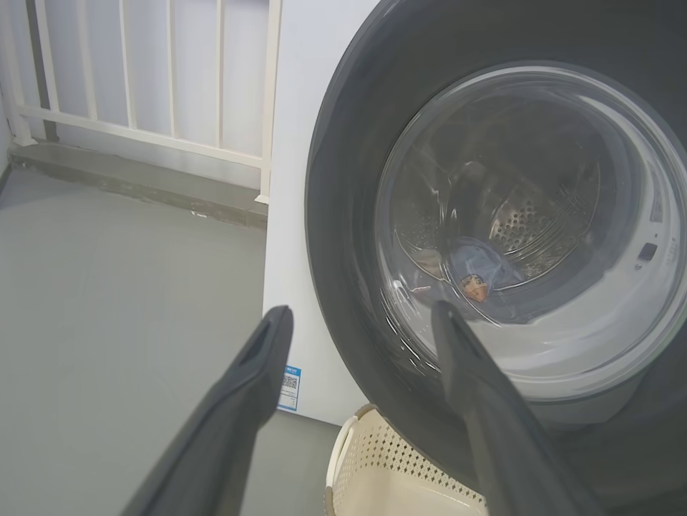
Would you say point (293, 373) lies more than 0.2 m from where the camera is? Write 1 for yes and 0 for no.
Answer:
1
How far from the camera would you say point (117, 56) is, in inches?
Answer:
42.0 in.
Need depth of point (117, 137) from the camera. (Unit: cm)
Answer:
125.4 cm.
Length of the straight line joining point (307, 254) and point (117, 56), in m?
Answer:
1.057 m.
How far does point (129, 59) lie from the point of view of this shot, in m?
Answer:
1.067 m.
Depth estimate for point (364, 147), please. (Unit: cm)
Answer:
39.2 cm.
